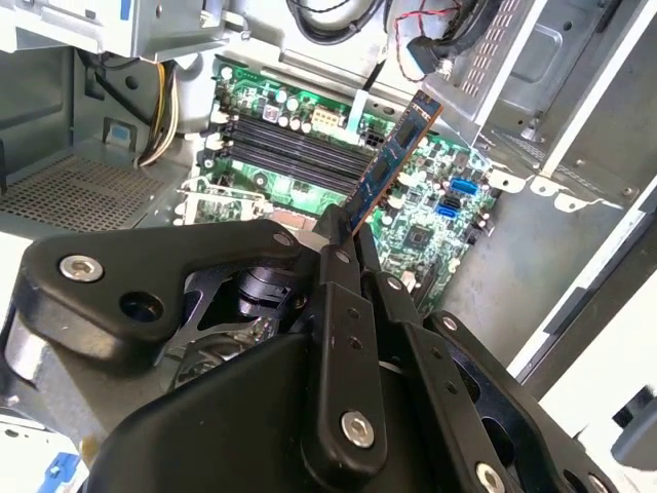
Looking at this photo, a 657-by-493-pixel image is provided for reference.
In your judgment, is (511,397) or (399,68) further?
(399,68)

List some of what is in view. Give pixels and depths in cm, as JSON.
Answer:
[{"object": "ram", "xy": [396, 154], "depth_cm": 14.6}]

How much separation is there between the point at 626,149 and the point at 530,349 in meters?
0.13

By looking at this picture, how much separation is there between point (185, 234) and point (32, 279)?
0.108 feet

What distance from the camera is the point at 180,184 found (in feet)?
1.06

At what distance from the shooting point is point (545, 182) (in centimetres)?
18.8

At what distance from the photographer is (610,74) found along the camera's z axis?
171mm

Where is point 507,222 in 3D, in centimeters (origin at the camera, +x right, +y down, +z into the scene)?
(14.4, -1.9, 32.4)

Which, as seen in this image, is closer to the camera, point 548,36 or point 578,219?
point 578,219

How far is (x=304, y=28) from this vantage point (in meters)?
0.29

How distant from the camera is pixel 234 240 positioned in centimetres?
9.9

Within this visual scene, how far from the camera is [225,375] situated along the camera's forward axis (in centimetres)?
6.8

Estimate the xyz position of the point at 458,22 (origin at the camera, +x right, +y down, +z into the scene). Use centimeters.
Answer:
(7.8, -13.2, 23.8)

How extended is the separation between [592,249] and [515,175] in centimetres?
8.7

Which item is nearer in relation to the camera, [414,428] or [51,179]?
[414,428]

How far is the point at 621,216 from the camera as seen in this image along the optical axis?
19.4 cm

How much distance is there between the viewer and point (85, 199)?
25.7 cm

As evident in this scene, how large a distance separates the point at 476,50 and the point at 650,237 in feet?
0.42
